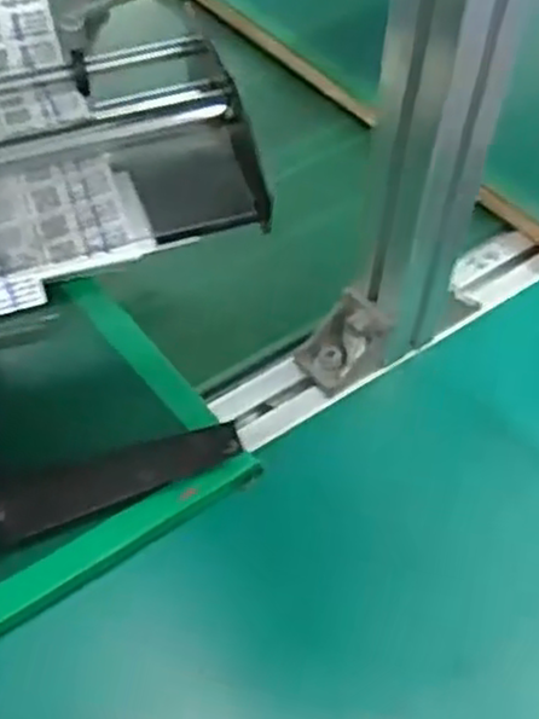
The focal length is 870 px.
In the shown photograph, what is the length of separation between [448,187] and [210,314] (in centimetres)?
20.7

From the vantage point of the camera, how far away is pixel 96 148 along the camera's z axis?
14.53 inches

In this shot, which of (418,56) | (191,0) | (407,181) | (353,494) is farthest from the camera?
(191,0)

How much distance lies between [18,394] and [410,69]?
25.8 cm

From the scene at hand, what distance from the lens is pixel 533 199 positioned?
1172mm

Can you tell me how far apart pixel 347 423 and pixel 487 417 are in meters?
0.078

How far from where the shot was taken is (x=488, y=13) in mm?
354

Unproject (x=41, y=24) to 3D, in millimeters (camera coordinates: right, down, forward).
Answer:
(-104, -152, 400)

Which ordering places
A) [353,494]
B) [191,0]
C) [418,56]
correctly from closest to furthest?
[418,56] → [353,494] → [191,0]

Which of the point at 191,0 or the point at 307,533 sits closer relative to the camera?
the point at 307,533

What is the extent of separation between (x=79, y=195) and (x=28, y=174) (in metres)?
0.023

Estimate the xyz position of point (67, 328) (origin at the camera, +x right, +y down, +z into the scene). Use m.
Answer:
(-0.114, -0.017, 0.481)

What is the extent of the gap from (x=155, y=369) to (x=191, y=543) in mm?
105

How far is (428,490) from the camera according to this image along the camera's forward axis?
476 mm

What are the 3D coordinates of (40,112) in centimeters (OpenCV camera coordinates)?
(-9.8, -10.5, 37.3)

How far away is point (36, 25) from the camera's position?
399mm

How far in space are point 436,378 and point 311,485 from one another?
0.337ft

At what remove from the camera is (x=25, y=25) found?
397mm

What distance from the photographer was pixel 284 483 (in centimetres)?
46.8

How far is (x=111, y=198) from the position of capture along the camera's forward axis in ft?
1.190

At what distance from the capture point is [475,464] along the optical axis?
0.480 meters

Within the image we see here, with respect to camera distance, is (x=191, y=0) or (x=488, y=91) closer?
(x=488, y=91)

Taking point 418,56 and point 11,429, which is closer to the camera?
point 418,56
